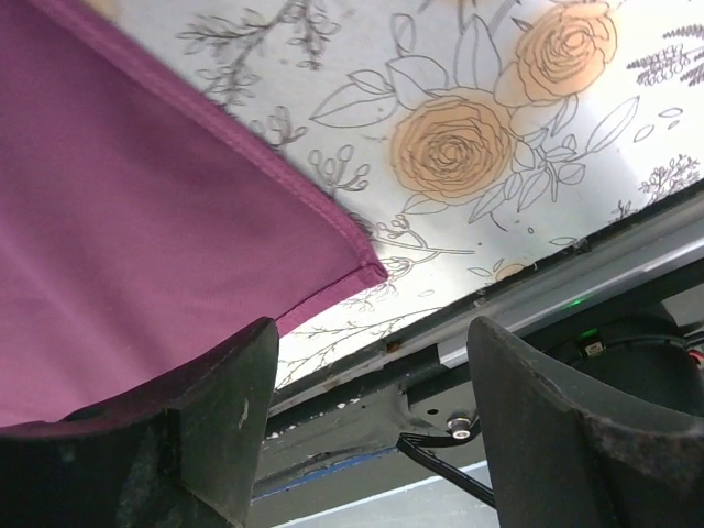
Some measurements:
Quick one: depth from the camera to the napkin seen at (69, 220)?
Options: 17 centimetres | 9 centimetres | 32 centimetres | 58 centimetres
17 centimetres
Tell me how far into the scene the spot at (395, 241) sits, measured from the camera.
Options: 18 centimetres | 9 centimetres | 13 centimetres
18 centimetres
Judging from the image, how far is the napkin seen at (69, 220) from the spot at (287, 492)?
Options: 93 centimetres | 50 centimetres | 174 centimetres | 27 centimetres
27 centimetres
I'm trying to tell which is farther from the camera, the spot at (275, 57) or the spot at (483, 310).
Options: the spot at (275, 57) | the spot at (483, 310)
the spot at (483, 310)
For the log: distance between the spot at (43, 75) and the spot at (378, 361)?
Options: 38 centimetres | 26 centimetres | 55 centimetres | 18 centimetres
18 centimetres
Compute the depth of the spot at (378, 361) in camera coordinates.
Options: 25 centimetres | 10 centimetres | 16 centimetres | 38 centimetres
25 centimetres
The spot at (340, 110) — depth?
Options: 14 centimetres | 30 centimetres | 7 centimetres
14 centimetres
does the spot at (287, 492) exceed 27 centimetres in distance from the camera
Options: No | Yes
Yes
